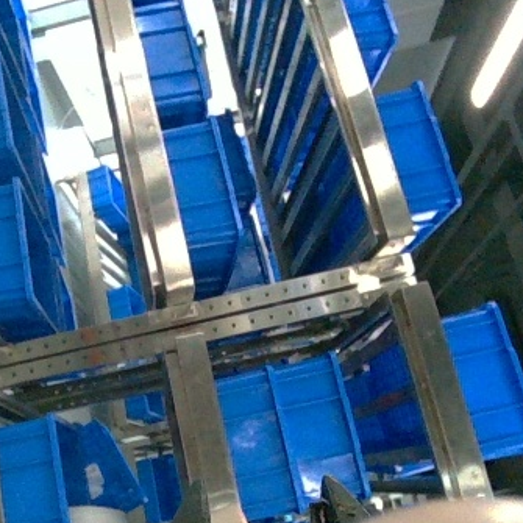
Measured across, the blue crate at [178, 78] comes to 15 cm.
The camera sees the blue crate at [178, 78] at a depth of 172 cm.
